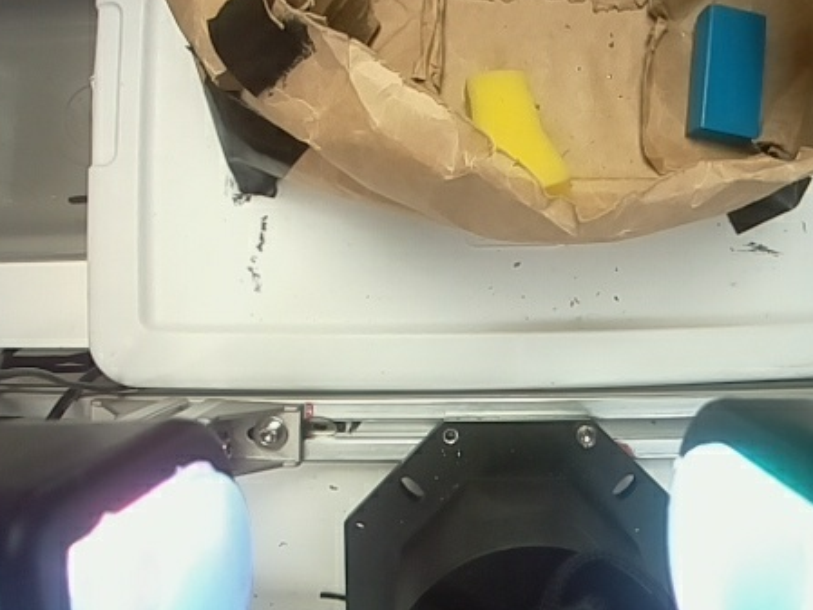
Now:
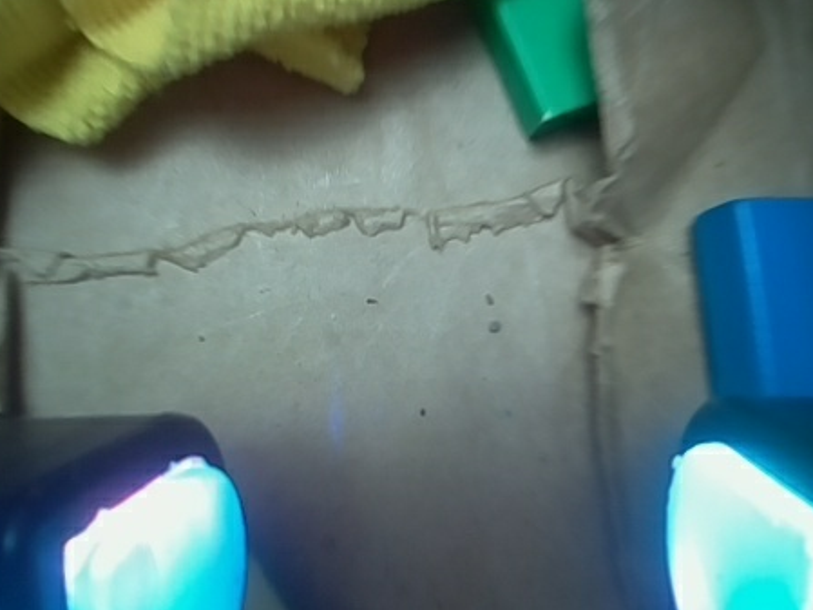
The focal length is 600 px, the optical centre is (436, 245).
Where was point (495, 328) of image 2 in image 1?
[611, 45]
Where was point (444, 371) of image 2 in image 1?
[590, 55]
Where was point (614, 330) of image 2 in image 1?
[656, 51]
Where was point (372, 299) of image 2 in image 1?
[567, 25]
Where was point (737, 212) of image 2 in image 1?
[710, 10]
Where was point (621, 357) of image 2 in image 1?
[658, 63]
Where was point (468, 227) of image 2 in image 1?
[608, 6]
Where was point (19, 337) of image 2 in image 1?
[440, 12]
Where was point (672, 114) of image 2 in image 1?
out of view
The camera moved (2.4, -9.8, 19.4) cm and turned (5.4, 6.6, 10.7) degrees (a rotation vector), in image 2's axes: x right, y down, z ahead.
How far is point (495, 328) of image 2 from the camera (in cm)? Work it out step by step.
Same point in image 1: (611, 45)
Lens distortion: small
With the camera's turn undone = (611, 45) rotated by (-5.4, -6.6, -10.7) degrees = (502, 89)
Parallax in y = 89 - 328 = -239 px
Pixels from centre = 89 - 245 = -156 px
Depth = (focal length * move down - pixels from centre * move ahead) / parallax = (600 * (-9.8) - (-156) * 19.4) / (-239) = (-5880 - (-3026.4)) / (-239) = -2853.6 / (-239) = 11.9 cm
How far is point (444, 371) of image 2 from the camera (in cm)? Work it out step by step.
Same point in image 1: (590, 55)
Lens distortion: small
With the camera's turn undone = (590, 55) rotated by (-5.4, -6.6, -10.7) degrees = (485, 101)
Parallax in y = 101 - 371 = -270 px
Pixels from centre = 101 - 245 = -144 px
Depth = (focal length * move down - pixels from centre * move ahead) / parallax = (600 * (-9.8) - (-144) * 19.4) / (-270) = (-5880 - (-2793.6)) / (-270) = -3086.4 / (-270) = 11.4 cm
